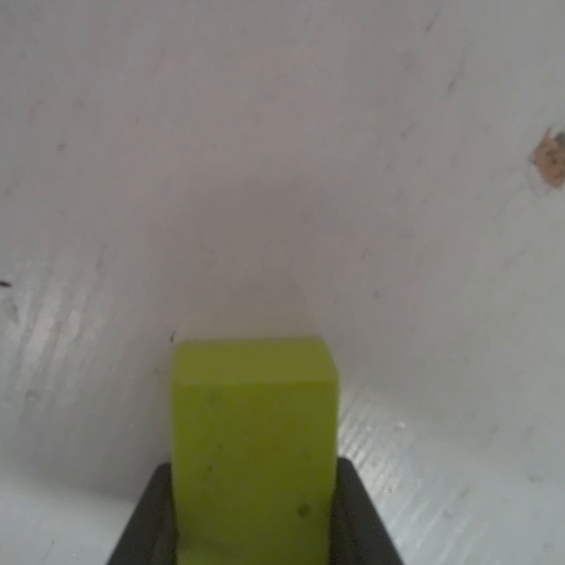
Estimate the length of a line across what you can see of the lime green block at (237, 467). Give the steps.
True size: about 2.8 cm
Edges: (172, 467), (335, 467)
Apparent size = 335 - 172 = 163 px
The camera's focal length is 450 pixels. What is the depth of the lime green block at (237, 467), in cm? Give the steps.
Depth = focal length * true size / apparent size = 450 * 2.8 / 163 = 7.7 cm
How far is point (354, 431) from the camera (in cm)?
9.7
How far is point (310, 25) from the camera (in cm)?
7.9
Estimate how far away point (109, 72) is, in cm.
7.9
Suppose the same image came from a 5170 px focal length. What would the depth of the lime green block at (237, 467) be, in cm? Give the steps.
Depth = focal length * true size / apparent size = 5170 * 2.8 / 163 = 88.8 cm
